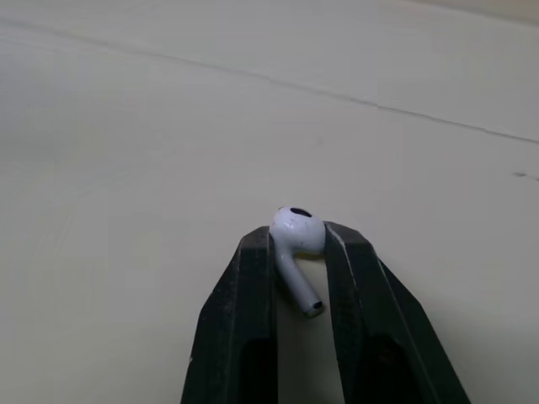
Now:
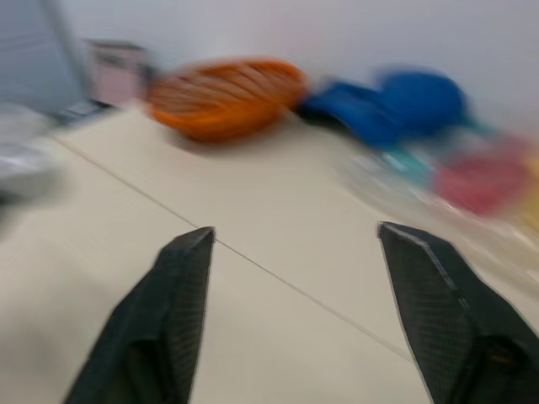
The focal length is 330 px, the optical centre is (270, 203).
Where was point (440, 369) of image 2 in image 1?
on the gripper
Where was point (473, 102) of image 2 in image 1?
out of view
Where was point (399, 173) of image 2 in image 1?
out of view
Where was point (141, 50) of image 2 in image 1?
out of view
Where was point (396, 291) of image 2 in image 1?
on the gripper
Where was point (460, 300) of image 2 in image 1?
on the gripper
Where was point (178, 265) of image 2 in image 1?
on the gripper
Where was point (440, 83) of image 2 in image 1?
out of view
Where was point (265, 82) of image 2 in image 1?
out of view
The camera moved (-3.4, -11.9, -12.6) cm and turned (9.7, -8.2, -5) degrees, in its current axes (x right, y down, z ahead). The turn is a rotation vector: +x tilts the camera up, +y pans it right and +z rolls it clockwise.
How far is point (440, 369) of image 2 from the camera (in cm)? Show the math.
Match in image 1: it moves with the camera, so can't triangulate
Depth ~ 6.8 cm
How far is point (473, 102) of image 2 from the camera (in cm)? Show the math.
Match in image 1: out of view, so can't triangulate
Depth ~ 50.1 cm
